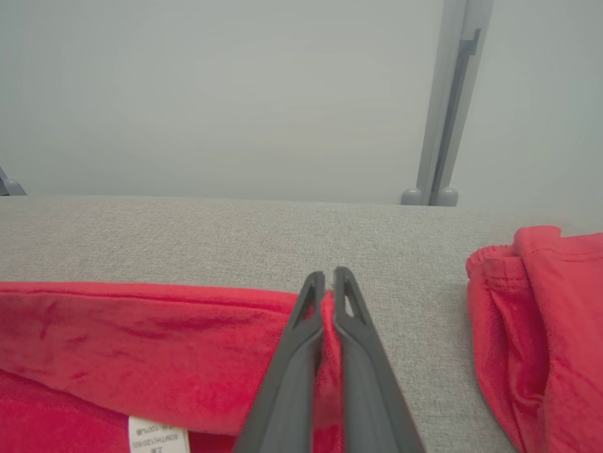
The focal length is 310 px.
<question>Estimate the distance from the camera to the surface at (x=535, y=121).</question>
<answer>0.507 m.</answer>
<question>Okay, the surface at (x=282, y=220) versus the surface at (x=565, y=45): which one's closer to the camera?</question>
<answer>The surface at (x=282, y=220).</answer>
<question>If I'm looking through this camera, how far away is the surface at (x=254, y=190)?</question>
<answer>0.682 m.</answer>
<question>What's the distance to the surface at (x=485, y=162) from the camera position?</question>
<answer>0.562 m.</answer>
